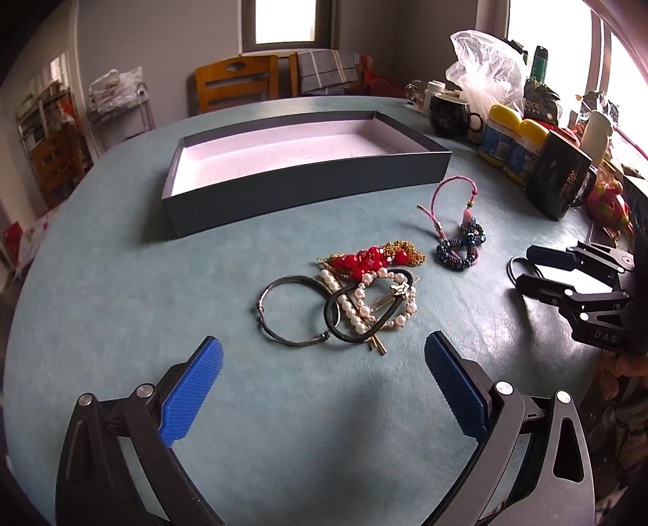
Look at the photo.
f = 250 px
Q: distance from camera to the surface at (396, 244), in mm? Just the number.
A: 186
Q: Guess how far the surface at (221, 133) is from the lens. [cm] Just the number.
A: 28
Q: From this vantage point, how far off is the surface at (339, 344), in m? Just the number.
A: 0.14
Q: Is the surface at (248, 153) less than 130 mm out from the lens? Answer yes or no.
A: No.
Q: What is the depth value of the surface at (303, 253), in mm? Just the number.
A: 182
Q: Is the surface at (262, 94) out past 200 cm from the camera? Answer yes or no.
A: No.
